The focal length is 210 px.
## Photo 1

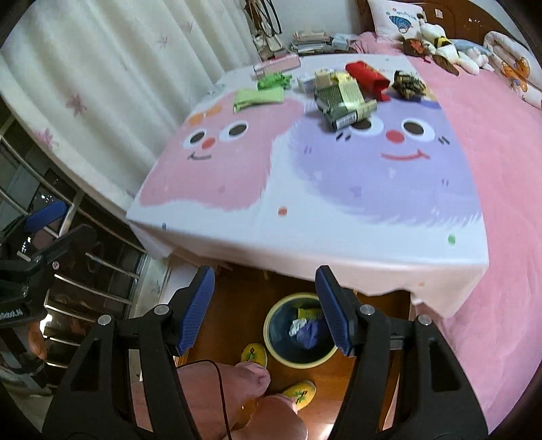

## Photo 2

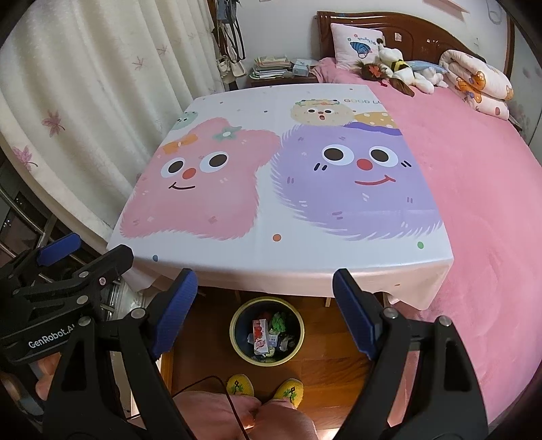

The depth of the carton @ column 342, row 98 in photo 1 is 12.2in.
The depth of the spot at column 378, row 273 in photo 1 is 9.0in.
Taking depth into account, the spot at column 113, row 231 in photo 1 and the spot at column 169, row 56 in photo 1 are 26.3in apart.
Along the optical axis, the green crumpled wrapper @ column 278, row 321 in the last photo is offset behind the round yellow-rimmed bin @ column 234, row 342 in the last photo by 4.5in.
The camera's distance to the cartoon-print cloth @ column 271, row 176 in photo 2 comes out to 15.3in.
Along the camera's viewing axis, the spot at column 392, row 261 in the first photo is 8.0in out.
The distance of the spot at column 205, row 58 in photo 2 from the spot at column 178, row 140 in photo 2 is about 29.5in.
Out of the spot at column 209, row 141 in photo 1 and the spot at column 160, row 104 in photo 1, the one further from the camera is the spot at column 160, row 104 in photo 1.
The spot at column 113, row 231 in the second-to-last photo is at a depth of 25.3in.
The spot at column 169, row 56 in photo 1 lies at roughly 19.3in from the camera.
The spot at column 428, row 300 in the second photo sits 11.5in from the camera.
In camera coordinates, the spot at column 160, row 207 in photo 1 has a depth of 14.9in.
